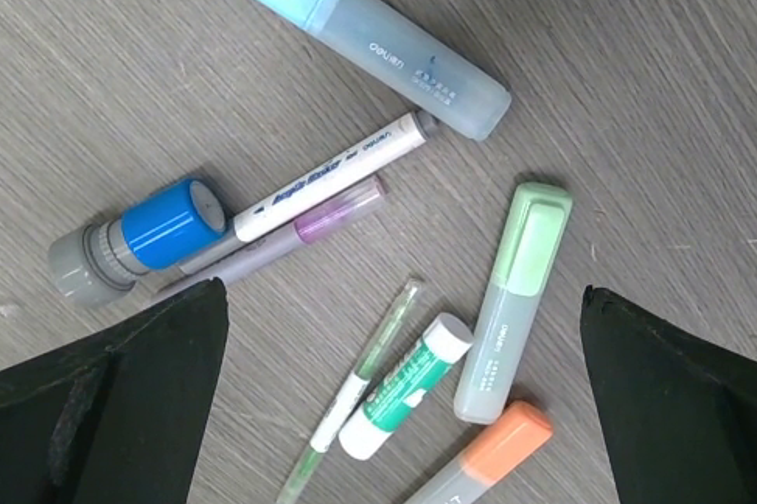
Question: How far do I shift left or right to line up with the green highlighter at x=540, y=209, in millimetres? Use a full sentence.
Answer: The side offset from the fingertips to the green highlighter at x=540, y=209 works out to 53 millimetres right.

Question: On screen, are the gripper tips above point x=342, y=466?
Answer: Yes.

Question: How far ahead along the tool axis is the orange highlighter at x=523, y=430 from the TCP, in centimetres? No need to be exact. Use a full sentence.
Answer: Moving straight along its axis, the tool tip reaches the level of the orange highlighter at x=523, y=430 after 3 centimetres.

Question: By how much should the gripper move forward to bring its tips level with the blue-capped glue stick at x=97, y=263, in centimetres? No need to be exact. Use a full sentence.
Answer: Measured along the approach axis, the fingertips are short of the blue-capped glue stick at x=97, y=263 by 6 centimetres.

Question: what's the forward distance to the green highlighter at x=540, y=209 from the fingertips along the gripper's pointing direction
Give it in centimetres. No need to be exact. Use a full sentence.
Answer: Only counting the approach direction, the green highlighter at x=540, y=209 is forward of the fingertip plane by 8 centimetres.

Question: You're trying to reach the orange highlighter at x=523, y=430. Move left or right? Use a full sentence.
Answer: With respect to the fingers, the orange highlighter at x=523, y=430 is located on the right.

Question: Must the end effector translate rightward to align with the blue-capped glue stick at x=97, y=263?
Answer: no

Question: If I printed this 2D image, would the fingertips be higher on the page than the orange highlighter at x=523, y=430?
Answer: Yes.

